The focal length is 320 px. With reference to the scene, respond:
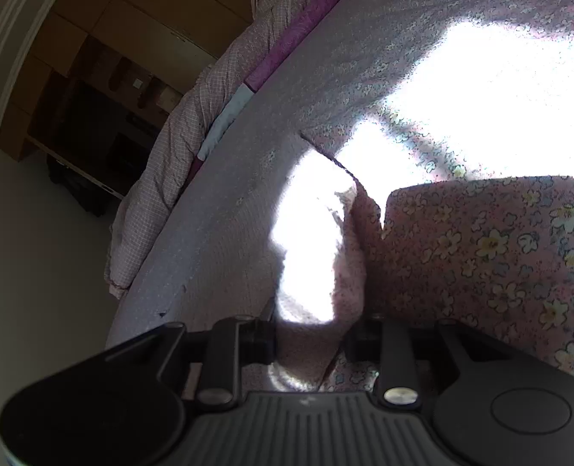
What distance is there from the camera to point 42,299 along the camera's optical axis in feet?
5.791

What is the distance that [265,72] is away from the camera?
2.882ft

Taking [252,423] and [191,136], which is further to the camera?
[191,136]

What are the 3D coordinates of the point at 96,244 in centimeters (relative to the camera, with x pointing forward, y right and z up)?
(265.4, -183.1, -10.8)

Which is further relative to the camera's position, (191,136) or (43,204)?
(43,204)

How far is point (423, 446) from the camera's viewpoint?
0.130 feet

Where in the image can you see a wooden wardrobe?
[89,72]

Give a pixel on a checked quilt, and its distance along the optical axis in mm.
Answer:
(167, 136), 972 mm

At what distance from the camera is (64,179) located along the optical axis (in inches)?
105.96

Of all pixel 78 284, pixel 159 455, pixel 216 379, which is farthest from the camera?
pixel 78 284

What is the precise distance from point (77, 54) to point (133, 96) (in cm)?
94.2

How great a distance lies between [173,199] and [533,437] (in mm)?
1034

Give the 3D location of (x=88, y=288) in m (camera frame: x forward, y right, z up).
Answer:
(2.206, -1.633, -0.451)

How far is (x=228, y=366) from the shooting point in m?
0.068

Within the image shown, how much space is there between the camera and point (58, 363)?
150.9cm

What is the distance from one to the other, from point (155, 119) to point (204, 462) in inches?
141.71

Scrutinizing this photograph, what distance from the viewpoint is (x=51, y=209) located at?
8.156ft

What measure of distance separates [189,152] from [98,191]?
2.561 metres

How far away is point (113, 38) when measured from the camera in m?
2.085
